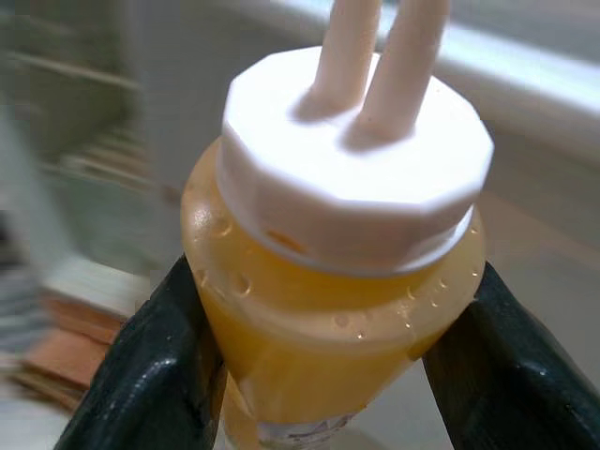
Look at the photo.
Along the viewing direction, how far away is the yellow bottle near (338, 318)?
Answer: 5.5 centimetres
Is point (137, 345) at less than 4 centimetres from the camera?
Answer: Nope
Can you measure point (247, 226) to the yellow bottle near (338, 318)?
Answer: 1.9 centimetres
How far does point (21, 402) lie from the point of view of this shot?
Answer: 79.4 centimetres
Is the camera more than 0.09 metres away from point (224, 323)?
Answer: Nope
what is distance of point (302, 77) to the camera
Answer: 6.3 centimetres
